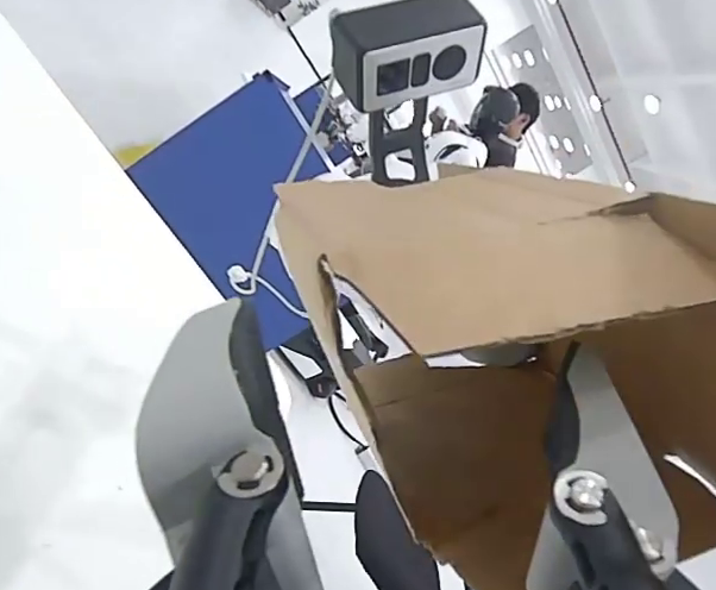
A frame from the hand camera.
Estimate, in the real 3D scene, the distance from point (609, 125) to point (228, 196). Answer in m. 7.867
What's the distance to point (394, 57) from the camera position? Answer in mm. 257
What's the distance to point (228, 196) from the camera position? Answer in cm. 161.3
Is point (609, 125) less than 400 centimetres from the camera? nope
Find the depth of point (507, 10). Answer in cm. 781.2
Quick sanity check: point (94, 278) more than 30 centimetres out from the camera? yep
